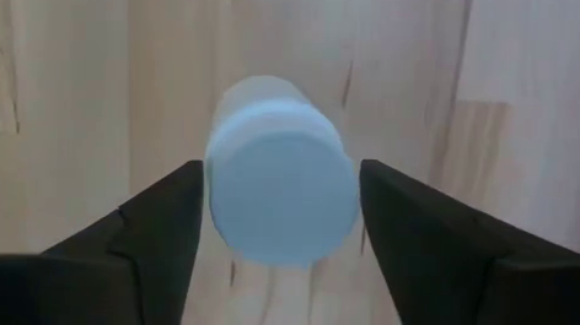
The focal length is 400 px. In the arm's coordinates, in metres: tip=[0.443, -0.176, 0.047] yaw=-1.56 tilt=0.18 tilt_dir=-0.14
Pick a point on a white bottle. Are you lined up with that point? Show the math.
White bottle: at (283, 183)
Spot straight below the gripper: (284, 175)
Error right in the picture: about -0.002 m
Error up in the picture: about 0.004 m
Picture right, in the arm's axes = (cos(yaw), sin(yaw)) = (cos(-1.56), sin(-1.56)) = (0.011, -1.000)
Picture up, in the arm's axes = (-sin(yaw), cos(yaw)) = (1.000, 0.011)
Move = error right * picture right + error up * picture up = -0.002 * (0.011, -1.000) + 0.004 * (1.000, 0.011) = (0.004, 0.002) m
Goal = tip + move = (0.443, -0.176) + (0.004, 0.002) = (0.447, -0.174) m
Length of the move = sqrt(0.004^2 + 0.002^2) = 0.004 m
Lined up (within 0.02 m)? 0.004 < 0.02, so yes
